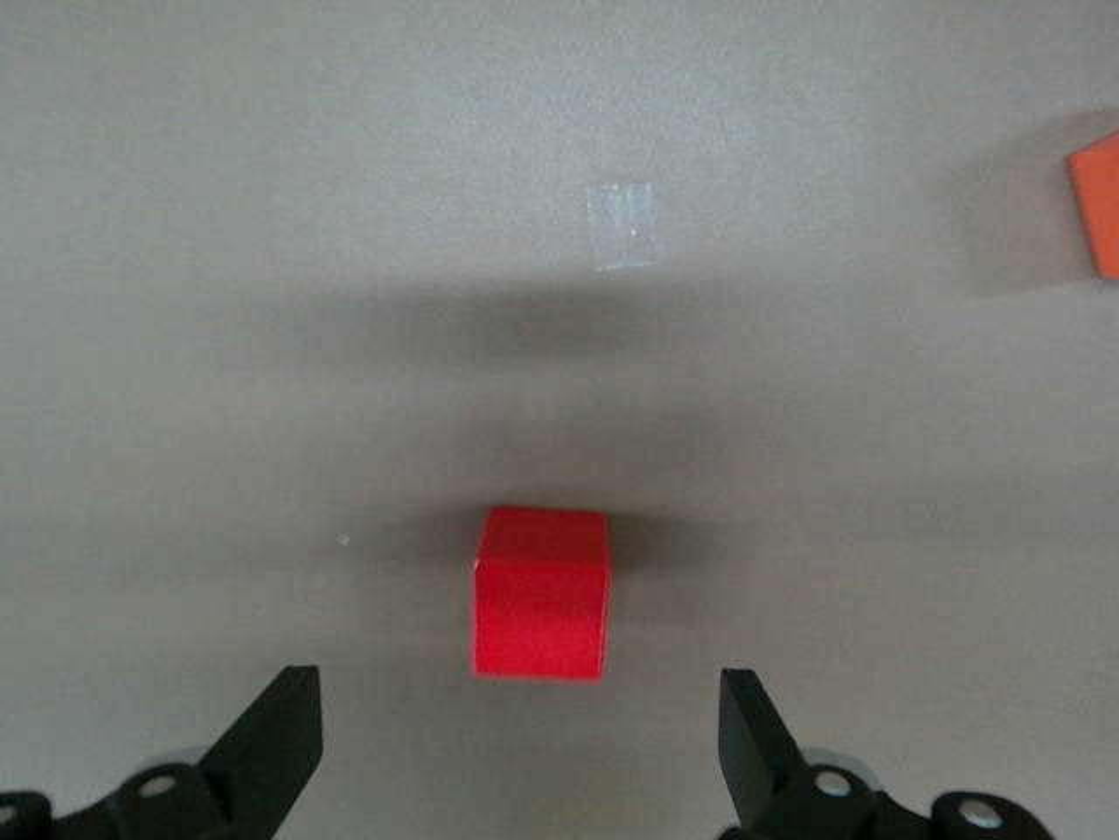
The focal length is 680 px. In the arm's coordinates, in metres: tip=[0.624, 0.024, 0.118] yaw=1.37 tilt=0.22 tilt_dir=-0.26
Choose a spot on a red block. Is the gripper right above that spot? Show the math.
Red block: pixel (542, 569)
Going straight down, the gripper lands at: (542, 490)
Gap right in the image ~ 0.002 m
Gap up in the image ~ -0.011 m
Image right, in the arm's axes = (cos(yaw), sin(yaw)) = (cos(1.37), sin(1.37)) = (0.199, 0.980)
Image up, in the arm's axes = (-sin(yaw), cos(yaw)) = (-0.980, 0.199)
Move = gap right * image right + gap up * image up = 0.002 * (0.199, 0.980) + (-0.011) * (-0.980, 0.199) = (0.011, 0.000) m
Goal = tip + move = (0.624, 0.024) + (0.011, 0.000) = (0.635, 0.024) m
Length of the move = sqrt(0.011**2 + 0.000**2) = 0.011 m
Lined up (within 0.02 m)? 0.011 < 0.02, so yes
